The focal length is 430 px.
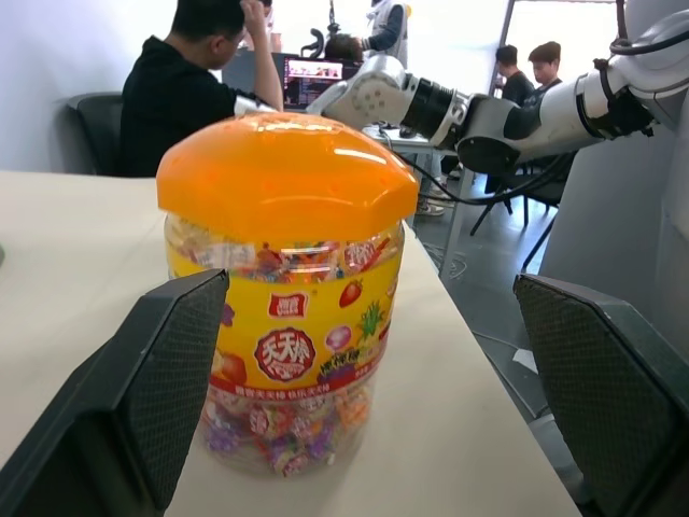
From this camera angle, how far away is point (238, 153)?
0.186m

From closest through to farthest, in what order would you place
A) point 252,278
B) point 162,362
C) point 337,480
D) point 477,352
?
point 162,362
point 252,278
point 337,480
point 477,352

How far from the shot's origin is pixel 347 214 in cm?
17.7

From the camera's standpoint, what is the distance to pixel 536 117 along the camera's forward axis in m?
0.408

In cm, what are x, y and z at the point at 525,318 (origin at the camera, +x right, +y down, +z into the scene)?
(4.4, 1.4, 10.3)

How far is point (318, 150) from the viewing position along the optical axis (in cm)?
18.9

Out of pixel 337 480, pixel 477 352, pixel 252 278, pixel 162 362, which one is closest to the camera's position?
pixel 162 362

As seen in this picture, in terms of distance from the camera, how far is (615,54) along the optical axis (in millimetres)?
348

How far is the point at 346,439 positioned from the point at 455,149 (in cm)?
33.4

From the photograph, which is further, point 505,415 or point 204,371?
point 505,415

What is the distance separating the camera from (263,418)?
0.223m

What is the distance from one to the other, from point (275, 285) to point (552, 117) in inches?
13.50

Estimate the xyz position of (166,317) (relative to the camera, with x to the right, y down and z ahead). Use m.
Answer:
(-0.029, 0.010, 0.070)

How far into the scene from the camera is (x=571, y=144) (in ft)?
1.320

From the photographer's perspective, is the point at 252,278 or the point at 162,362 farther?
the point at 252,278

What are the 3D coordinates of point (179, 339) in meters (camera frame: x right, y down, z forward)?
(-0.028, 0.014, 0.072)

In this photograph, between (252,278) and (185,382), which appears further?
(252,278)

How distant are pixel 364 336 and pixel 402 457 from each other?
4.65 inches

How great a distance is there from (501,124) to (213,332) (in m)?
0.411

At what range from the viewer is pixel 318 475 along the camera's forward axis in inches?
10.21

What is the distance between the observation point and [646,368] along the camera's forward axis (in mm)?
61

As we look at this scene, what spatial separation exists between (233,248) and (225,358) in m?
0.057
